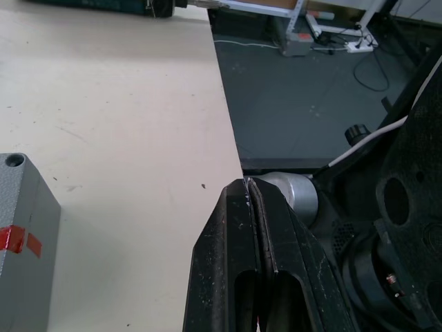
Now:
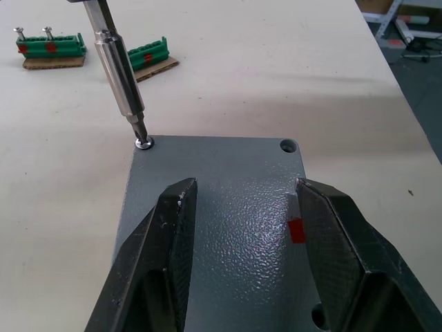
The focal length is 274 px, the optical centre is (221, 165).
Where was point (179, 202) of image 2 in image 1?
on the gripper
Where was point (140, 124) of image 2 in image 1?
out of view
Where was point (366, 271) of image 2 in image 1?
on the gripper
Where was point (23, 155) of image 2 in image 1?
out of view
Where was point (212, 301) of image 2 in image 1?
out of view
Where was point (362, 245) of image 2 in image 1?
on the gripper
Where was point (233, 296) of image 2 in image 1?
out of view
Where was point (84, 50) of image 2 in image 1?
out of view
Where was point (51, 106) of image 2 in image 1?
out of view
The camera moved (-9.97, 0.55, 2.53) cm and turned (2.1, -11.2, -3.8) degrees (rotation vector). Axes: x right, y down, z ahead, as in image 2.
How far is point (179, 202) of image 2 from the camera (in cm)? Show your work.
In image 1: it moves with the camera, so can't triangulate
Depth by eye ≈ 7.7 cm
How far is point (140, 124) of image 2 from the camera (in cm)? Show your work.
In image 1: out of view, so can't triangulate
Depth by eye ≈ 10.3 cm
